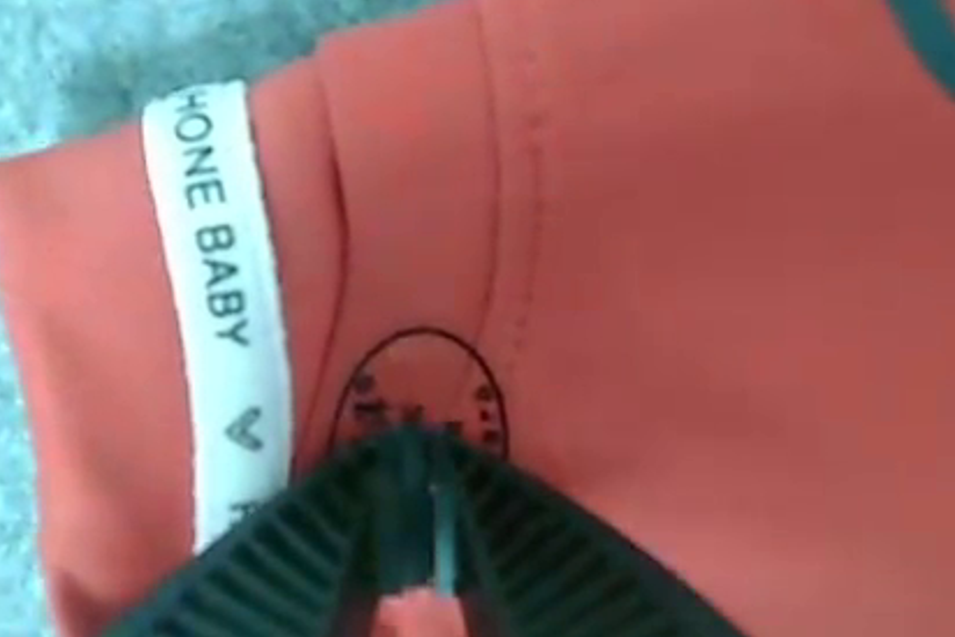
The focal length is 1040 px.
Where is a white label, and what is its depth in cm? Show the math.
Pixel: (195, 128)
Endpoints: (180, 319), (281, 306)
Apparent size = √((281 - 180)² + (319 - 306)²) = 102 px
True size ≈ 1.1 cm
Depth = focal length × true size / apparent size = 1040 × 1.1 / 102 = 11.2 cm
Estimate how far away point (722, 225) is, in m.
0.112
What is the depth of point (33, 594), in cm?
13.4
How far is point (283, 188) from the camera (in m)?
0.112
